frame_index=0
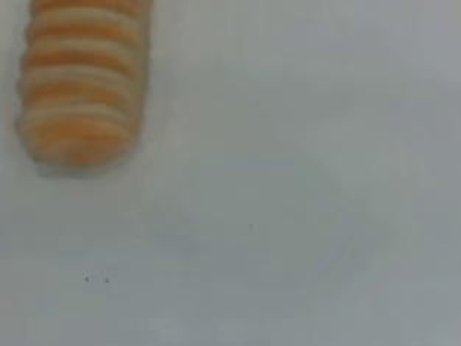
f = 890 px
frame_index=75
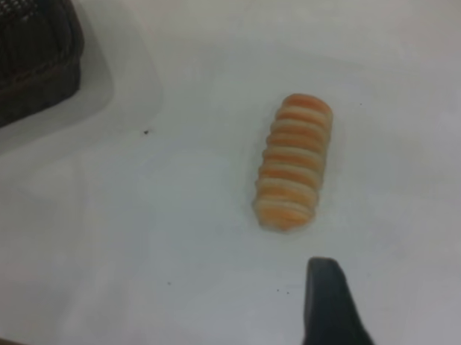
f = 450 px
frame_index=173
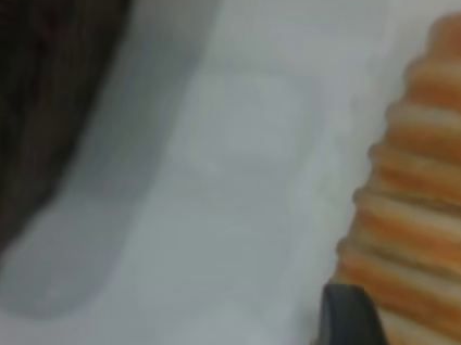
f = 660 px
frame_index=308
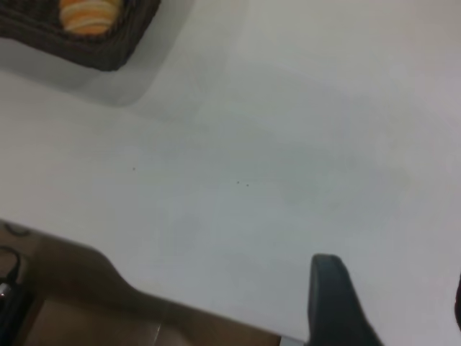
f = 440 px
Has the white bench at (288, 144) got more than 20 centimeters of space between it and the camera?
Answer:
Yes.
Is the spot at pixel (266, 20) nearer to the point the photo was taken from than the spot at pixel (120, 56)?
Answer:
No.
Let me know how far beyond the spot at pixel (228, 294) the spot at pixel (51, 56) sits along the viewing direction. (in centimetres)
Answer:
9.0
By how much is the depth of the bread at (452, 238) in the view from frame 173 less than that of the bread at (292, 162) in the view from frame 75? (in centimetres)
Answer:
24.0
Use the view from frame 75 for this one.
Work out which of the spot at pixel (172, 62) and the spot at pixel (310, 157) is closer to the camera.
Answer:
spot at pixel (310, 157)
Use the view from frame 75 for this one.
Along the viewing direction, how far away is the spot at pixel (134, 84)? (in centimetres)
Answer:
54.9
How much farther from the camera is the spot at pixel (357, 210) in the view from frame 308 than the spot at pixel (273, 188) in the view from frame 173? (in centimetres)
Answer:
17.5
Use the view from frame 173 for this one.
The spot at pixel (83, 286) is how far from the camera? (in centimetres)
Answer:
27.4
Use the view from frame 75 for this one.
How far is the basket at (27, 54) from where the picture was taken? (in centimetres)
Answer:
55.6
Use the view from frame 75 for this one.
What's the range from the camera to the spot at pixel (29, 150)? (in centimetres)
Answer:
52.6
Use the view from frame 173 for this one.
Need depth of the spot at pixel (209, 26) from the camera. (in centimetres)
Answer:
27.8
